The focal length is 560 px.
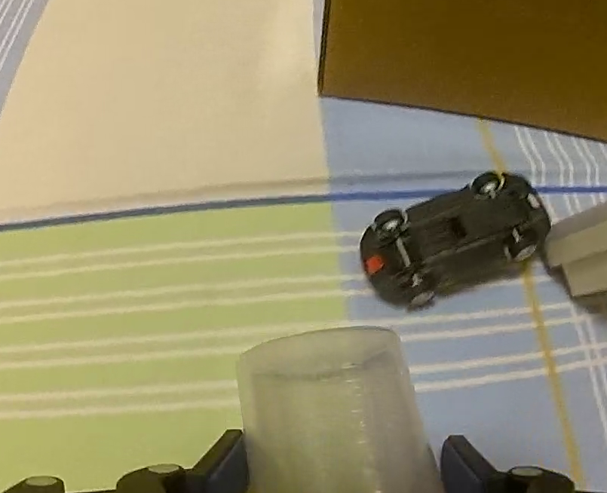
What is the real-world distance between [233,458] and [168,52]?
0.630 ft

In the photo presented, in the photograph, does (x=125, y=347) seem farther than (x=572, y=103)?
No

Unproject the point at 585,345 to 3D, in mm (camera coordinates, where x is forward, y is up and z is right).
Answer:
(186, -35, 104)

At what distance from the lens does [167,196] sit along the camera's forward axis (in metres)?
0.209

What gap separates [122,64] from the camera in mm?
243

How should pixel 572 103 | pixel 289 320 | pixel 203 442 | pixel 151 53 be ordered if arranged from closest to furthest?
pixel 203 442 → pixel 289 320 → pixel 572 103 → pixel 151 53

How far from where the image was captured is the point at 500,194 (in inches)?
7.43

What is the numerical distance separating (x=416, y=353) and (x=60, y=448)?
0.122 meters

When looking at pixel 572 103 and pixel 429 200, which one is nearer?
pixel 429 200

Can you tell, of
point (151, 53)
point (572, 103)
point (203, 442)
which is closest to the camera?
point (203, 442)

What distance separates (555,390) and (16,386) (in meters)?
0.187

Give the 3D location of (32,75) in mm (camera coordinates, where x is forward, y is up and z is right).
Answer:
(240, 84, -130)

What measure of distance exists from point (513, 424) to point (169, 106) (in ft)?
0.604

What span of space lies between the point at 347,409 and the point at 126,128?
0.153 metres

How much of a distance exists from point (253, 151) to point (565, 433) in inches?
6.20

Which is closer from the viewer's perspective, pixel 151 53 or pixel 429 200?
pixel 429 200

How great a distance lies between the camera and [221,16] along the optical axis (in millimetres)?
261

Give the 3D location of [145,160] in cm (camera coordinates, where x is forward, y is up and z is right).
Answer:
(21.7, 3.5, -6.3)

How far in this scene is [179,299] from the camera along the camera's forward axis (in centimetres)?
18.9

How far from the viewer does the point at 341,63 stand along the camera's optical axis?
21.6cm

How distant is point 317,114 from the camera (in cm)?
23.1

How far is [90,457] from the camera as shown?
0.161 meters

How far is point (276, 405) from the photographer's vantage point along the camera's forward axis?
139 mm
